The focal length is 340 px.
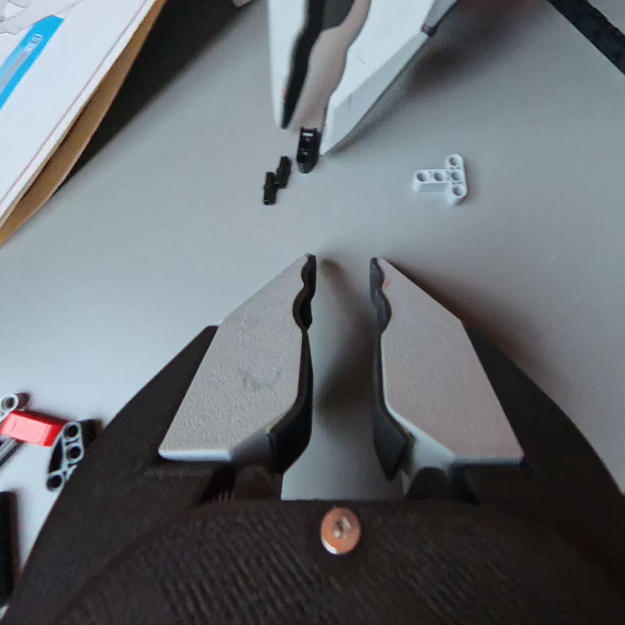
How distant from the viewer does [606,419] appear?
0.434ft

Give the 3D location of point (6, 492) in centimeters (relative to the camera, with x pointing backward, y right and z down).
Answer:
(-15.1, -11.9, 7.0)

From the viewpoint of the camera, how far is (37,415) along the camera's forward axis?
156 millimetres

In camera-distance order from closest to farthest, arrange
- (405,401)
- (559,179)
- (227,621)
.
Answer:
1. (227,621)
2. (405,401)
3. (559,179)

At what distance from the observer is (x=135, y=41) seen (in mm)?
160

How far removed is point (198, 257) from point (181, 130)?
0.07 m

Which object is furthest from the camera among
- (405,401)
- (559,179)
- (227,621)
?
(559,179)

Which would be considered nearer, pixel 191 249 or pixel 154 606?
pixel 154 606

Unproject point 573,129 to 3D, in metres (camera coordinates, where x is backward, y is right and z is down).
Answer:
(-0.157, 0.134, -0.094)

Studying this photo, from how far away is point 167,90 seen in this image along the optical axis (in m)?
0.18

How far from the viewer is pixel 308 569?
4.8 cm

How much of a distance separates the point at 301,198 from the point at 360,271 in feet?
0.15

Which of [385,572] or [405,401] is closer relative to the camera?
[385,572]

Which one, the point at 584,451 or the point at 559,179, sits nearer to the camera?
the point at 584,451

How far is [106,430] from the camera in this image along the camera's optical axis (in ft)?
0.24

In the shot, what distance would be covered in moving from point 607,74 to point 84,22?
0.27 metres

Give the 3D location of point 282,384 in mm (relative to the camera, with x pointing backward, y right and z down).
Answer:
(-80, -6, 16)

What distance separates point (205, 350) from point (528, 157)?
0.573ft

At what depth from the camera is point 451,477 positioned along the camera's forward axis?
0.06 meters

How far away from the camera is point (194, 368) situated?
0.09 m

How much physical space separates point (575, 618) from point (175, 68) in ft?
0.82

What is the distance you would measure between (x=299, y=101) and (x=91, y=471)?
0.533 ft

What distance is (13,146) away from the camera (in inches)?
6.71
